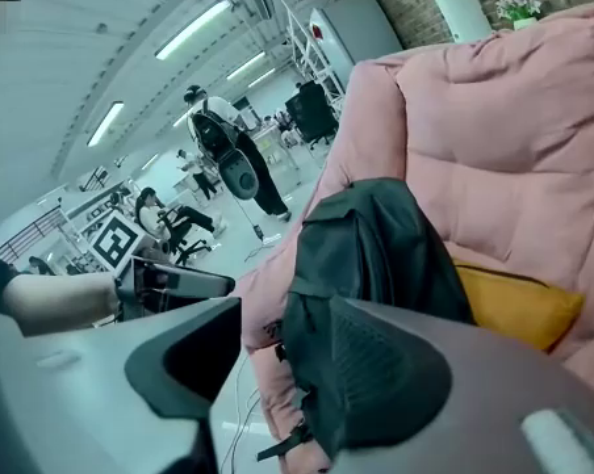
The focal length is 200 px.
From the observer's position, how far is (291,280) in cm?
41.3

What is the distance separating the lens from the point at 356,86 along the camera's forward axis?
369 millimetres

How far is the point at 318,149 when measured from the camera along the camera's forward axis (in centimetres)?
329.5

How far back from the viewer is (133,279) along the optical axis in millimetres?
203

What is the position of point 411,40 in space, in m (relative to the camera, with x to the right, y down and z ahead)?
(1.015, -1.567, 1.042)

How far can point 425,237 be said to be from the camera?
17.1 cm

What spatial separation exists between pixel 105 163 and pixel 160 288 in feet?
17.928

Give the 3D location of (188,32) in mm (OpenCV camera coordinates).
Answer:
(-1338, -2526, 1458)

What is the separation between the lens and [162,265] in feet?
0.785

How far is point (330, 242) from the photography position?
27.5cm

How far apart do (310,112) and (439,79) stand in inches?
91.93

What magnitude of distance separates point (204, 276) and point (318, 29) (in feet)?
6.982

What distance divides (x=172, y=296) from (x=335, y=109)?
2.750 metres

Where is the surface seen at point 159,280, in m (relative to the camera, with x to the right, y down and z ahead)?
(-0.185, 0.066, 0.238)

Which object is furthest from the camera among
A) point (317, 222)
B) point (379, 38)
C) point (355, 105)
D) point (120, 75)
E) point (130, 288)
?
point (120, 75)

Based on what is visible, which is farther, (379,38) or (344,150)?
(379,38)

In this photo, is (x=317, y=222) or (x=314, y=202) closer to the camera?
(x=317, y=222)

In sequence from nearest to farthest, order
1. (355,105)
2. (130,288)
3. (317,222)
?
(130,288)
(317,222)
(355,105)

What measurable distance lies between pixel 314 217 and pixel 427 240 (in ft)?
0.539

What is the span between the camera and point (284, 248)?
0.452 meters

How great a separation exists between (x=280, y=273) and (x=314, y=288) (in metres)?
0.131

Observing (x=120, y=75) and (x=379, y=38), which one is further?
(x=120, y=75)

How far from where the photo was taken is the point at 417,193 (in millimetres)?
356
